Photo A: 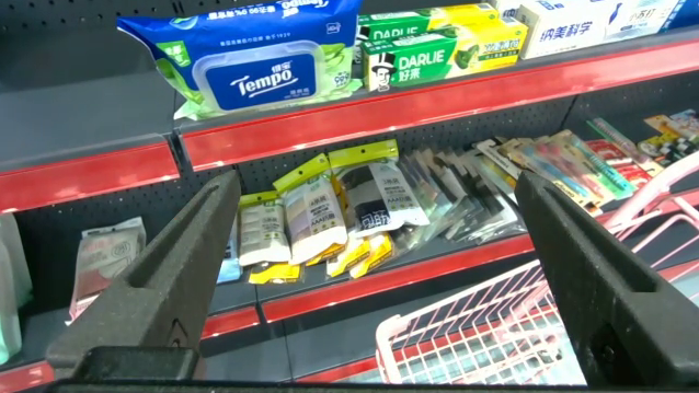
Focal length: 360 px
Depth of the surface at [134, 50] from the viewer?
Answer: 463 mm
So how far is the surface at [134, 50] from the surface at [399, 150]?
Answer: 517 mm
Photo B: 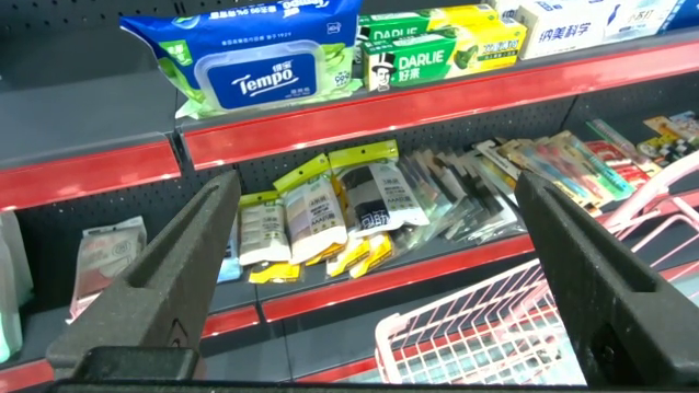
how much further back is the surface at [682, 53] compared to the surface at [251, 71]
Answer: 159 mm
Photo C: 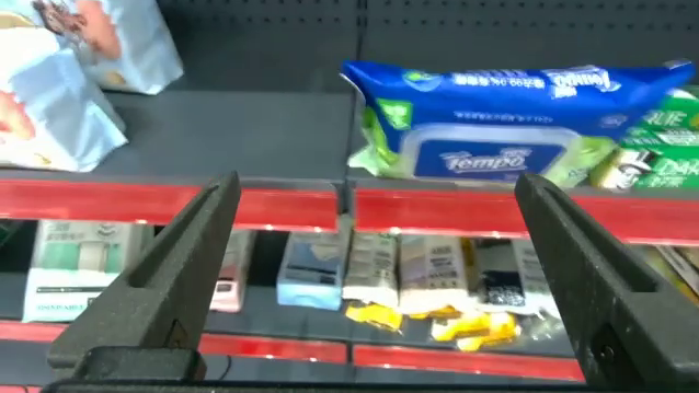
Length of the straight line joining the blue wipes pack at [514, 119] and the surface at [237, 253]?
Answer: 579 mm
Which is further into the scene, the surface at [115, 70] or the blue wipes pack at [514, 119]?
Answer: the surface at [115, 70]
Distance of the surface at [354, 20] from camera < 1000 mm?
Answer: yes
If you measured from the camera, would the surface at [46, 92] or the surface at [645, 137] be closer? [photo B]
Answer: the surface at [46, 92]
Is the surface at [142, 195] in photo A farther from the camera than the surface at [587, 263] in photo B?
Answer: yes
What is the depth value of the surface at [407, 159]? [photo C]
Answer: 249 mm
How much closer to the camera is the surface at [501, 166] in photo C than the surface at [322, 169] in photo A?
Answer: 492 mm
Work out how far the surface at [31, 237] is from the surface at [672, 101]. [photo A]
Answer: 1585 mm
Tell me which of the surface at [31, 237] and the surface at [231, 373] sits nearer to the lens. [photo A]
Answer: the surface at [31, 237]
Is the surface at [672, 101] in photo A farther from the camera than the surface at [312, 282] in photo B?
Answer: yes
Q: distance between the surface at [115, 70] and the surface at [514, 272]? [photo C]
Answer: 594 mm
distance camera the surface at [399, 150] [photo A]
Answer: 794 mm
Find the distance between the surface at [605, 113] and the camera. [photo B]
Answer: 944 mm
